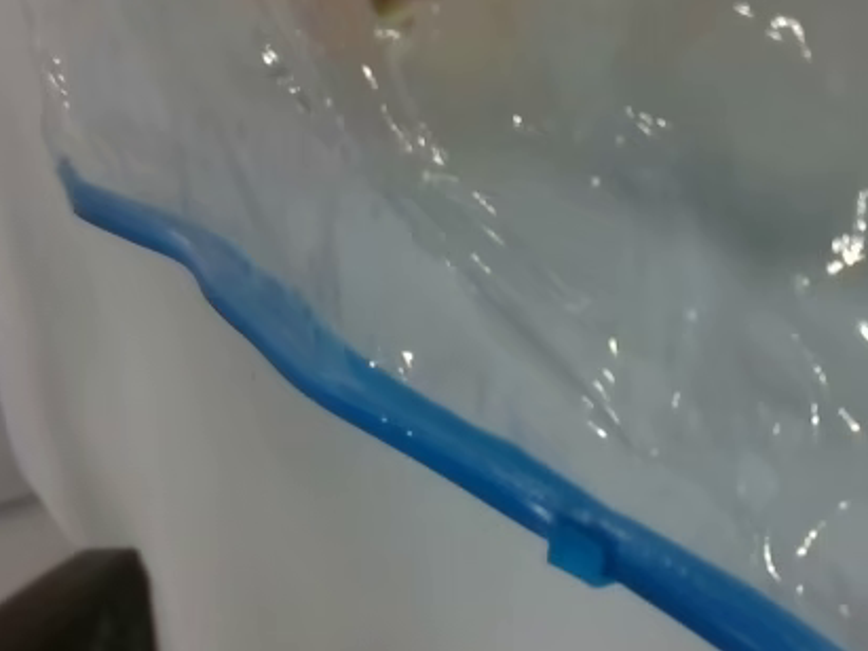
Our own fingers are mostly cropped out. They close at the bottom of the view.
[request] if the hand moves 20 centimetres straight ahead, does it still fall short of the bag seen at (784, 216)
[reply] Nope
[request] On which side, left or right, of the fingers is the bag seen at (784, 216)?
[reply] right
